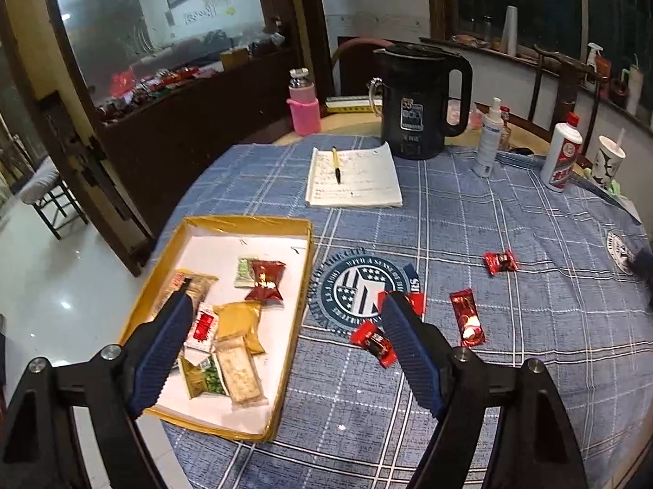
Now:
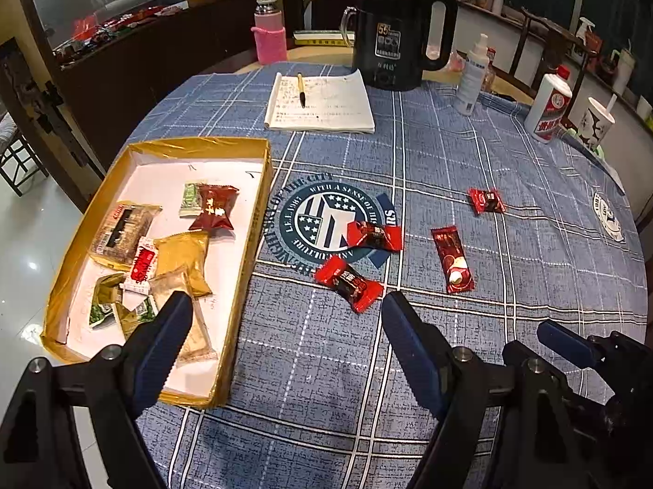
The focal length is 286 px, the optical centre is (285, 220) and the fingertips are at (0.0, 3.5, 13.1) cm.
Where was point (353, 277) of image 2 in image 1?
[382, 338]
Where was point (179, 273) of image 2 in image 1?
[238, 336]
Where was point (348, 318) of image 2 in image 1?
[376, 372]
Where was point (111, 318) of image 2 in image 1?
[175, 370]
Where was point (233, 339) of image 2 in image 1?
[283, 389]
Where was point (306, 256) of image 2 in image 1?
[343, 322]
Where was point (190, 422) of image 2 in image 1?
[242, 454]
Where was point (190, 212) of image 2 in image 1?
[245, 284]
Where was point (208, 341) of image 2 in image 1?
[261, 390]
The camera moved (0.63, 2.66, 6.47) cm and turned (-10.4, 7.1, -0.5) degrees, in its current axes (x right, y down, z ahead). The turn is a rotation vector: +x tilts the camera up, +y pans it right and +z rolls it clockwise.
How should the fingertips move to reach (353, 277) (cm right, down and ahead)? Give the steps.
Same point in image 1: (382, 338)
Lens distortion: too large to triangulate
Estimated depth ≈ 26.8 cm
Right of the camera ≈ 6.6 cm
Down from the camera ≈ 5.5 cm
From the fingertips = (right, down, depth) − fingertips = (6.6, 5.5, 26.8) − (0.0, 3.5, 13.1) = (6.6, 2.0, 13.7) cm
Between the fingers? no
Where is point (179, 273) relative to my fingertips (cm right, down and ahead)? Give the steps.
Same point in image 1: (238, 336)
Lens distortion: too large to triangulate
Estimated depth ≈ 25.5 cm
Right of the camera ≈ -10.1 cm
Down from the camera ≈ 5.0 cm
From the fingertips = (right, down, depth) − fingertips = (-10.1, 5.0, 25.5) − (0.0, 3.5, 13.1) = (-10.1, 1.5, 12.4) cm
Between the fingers? no
